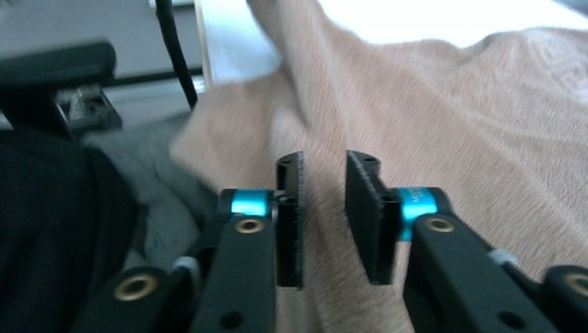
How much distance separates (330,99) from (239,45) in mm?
255

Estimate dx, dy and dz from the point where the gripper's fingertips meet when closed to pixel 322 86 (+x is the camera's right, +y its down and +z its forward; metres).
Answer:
(0.009, -0.057, 0.069)

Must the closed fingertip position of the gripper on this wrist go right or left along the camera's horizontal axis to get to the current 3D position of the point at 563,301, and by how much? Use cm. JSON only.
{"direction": "right", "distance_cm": 3.6}

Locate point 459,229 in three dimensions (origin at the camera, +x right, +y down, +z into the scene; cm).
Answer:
(3.7, 1.4, 6.6)

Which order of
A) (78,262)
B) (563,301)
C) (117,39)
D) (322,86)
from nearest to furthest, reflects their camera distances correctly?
(563,301)
(322,86)
(78,262)
(117,39)

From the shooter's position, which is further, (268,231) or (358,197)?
(358,197)

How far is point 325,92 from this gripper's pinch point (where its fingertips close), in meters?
0.087

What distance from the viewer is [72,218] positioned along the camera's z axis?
0.248 m

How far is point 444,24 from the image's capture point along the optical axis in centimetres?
42.1

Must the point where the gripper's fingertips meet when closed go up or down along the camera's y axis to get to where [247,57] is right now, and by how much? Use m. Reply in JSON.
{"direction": "up", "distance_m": 0.142}

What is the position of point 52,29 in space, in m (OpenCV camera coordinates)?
(-1.277, -0.728, 1.584)

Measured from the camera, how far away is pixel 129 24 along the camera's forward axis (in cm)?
161.7

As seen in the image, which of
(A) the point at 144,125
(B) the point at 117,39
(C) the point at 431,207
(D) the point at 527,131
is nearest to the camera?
(C) the point at 431,207

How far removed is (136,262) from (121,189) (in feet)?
0.277

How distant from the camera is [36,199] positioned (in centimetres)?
23.5

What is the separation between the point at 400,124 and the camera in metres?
0.226

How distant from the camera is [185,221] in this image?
317 mm

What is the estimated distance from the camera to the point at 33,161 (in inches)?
10.30

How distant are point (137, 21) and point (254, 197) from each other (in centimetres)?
193.2

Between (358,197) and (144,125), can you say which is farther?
(144,125)

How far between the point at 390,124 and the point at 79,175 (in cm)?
28.1

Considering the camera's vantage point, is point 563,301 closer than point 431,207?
Yes

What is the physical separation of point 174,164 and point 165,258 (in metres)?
0.119

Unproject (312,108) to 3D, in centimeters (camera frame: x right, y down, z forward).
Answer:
(1.2, -3.4, 17.6)

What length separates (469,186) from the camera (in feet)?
0.668

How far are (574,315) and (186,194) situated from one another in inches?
13.11

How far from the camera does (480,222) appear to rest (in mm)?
195
